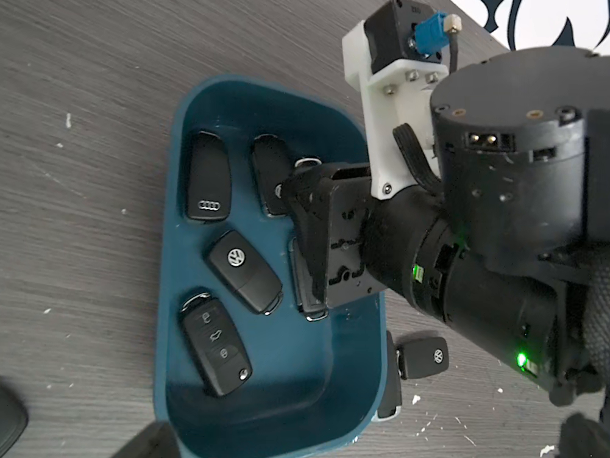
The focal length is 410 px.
### Check the length of the black car key at [209, 330]. Use metres. Tell me briefly.
I'd put the black car key at [209, 330] at 0.070 m.

